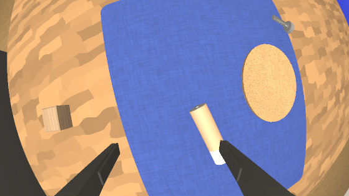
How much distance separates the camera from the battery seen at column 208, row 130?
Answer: 12.8 centimetres
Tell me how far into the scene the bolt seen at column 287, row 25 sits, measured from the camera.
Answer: 14.4 centimetres
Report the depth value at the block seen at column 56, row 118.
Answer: 11.1 centimetres
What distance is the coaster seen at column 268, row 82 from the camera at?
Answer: 14.9 centimetres
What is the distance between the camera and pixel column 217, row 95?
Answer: 14.8 centimetres
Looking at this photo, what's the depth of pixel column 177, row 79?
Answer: 14.5 centimetres
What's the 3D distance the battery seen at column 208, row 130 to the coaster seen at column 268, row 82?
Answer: 10.0 centimetres
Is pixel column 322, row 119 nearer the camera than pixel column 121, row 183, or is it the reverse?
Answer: pixel column 121, row 183
